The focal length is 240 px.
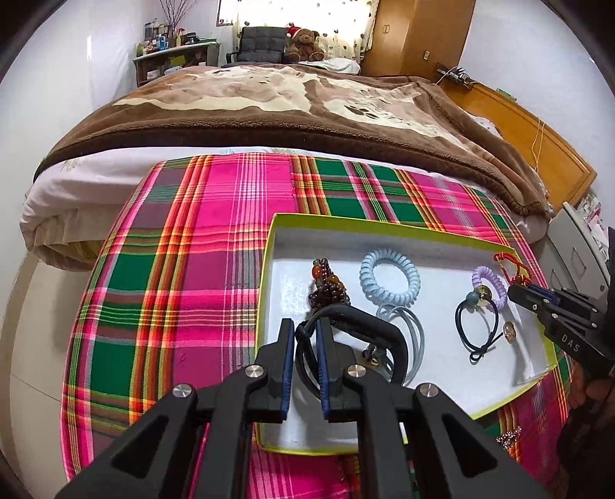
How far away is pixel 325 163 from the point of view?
10.85 inches

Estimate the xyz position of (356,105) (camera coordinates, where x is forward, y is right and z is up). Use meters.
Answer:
(0.742, 0.202, 0.611)

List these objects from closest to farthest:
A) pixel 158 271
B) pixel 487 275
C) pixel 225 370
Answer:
pixel 225 370 → pixel 158 271 → pixel 487 275

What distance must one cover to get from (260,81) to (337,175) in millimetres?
824

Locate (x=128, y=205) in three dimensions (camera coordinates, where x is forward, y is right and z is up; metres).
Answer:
(0.194, -0.185, 0.062)

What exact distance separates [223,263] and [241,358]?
7.3 cm

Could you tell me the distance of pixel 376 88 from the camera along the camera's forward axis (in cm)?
108.9

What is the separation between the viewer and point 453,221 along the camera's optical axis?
0.841 ft

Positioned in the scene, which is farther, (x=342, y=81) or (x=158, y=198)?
(x=342, y=81)

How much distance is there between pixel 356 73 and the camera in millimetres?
1600

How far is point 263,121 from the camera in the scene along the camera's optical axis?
358mm

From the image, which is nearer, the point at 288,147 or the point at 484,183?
the point at 288,147

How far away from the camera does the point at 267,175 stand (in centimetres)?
24.4

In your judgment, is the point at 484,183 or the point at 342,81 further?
the point at 342,81

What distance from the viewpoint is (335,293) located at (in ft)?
0.468

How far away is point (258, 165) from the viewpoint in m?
0.252

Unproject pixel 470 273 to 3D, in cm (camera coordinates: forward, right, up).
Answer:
(20.3, 17.5, -0.9)

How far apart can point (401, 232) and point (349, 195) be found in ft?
0.272

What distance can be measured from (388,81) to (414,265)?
1.770 meters

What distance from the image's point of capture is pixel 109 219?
1.095 feet

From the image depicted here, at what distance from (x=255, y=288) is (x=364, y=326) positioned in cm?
8.1

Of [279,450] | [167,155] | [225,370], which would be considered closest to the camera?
[279,450]

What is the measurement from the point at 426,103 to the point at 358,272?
1.468 m
